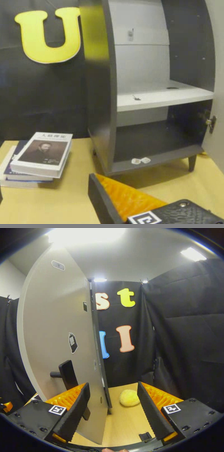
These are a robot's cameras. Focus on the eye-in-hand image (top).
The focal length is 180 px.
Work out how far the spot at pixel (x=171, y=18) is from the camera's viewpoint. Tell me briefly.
Looks like 26.2 in.
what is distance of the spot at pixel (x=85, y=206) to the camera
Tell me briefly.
Looks like 20.1 in.
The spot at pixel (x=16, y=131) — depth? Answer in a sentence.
Its depth is about 34.5 in.
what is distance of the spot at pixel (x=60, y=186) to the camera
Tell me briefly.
Maybe 23.3 in.
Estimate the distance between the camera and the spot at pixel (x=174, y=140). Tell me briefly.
Maybe 26.6 in.
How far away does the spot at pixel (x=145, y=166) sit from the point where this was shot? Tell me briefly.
Estimated at 21.2 in.
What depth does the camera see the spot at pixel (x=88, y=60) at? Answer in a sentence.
The camera is 24.7 in from the spot at pixel (x=88, y=60).
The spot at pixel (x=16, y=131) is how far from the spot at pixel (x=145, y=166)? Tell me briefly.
Roughly 28.3 in.
